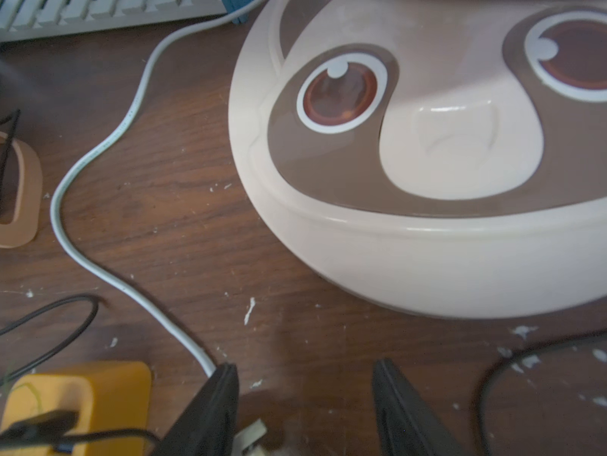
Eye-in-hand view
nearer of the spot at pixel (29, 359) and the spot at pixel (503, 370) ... The spot at pixel (503, 370)
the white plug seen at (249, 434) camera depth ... 0.115 m
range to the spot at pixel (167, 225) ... 0.156 m
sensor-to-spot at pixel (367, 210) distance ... 0.101 m
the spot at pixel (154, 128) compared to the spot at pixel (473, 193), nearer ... The spot at pixel (473, 193)
